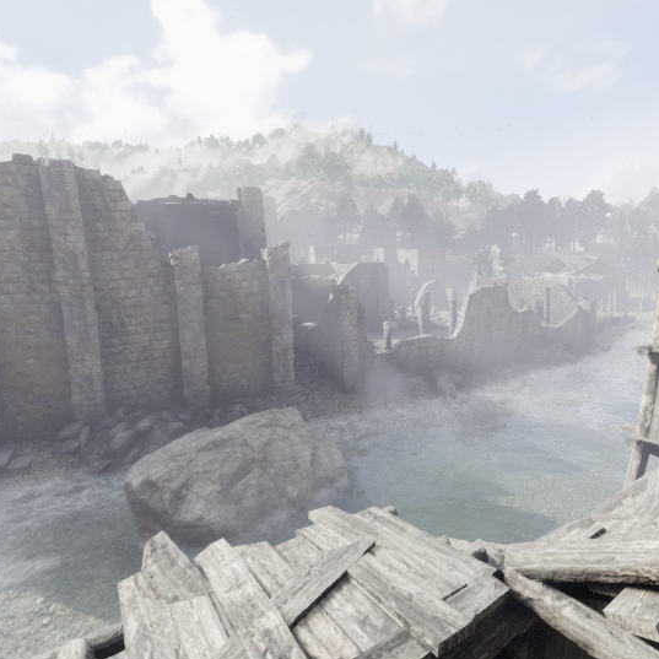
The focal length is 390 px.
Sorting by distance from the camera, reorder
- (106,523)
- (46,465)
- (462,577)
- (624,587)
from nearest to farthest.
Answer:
1. (624,587)
2. (462,577)
3. (106,523)
4. (46,465)

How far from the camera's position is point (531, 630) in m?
5.12

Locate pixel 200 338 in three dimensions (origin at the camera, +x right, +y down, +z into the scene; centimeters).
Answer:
(-698, 46, 2184)

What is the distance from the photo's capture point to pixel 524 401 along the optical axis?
27.7 m

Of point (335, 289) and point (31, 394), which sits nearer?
point (31, 394)

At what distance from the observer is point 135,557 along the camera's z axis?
537 inches

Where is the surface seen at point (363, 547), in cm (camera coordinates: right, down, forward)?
(50, 310, 562)

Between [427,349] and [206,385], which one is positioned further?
[427,349]

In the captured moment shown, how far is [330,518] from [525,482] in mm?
14764

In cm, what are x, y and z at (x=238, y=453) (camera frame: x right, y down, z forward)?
(-347, 479, 1547)

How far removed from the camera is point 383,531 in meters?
6.18

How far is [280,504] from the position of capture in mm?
15033

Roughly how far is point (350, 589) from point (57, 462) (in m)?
18.5

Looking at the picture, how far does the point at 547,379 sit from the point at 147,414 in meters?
29.6

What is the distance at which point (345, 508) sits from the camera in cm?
1621

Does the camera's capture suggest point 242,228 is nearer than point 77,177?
No

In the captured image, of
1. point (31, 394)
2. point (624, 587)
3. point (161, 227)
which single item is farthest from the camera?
point (161, 227)

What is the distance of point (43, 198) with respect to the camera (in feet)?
59.5

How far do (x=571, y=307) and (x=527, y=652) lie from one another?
4382 centimetres

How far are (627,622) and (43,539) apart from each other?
687 inches

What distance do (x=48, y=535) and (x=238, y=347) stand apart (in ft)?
38.0

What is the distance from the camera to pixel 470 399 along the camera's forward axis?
90.2 feet

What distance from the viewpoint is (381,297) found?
38.7 meters
